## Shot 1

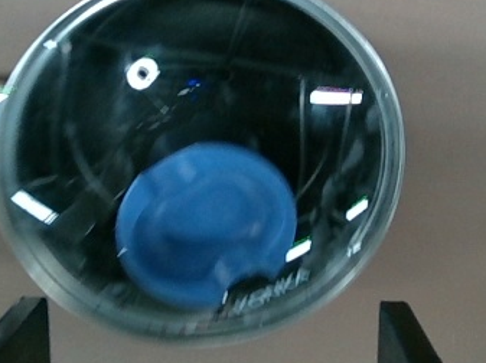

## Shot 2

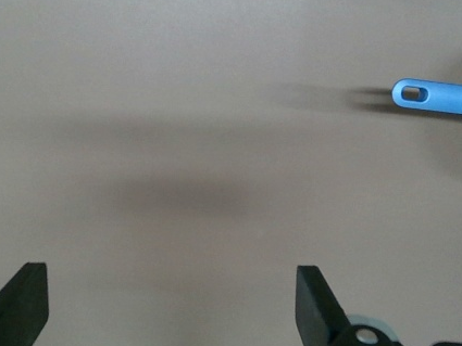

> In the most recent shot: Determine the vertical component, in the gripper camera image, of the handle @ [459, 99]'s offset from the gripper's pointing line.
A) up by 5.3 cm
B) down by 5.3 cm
A
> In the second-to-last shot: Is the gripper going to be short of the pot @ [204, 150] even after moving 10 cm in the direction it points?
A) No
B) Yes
A
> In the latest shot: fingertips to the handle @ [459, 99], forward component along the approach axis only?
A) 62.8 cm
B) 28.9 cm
B
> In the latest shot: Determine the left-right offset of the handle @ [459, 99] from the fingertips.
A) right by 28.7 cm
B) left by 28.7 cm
A
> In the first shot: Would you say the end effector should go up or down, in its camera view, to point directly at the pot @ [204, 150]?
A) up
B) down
A
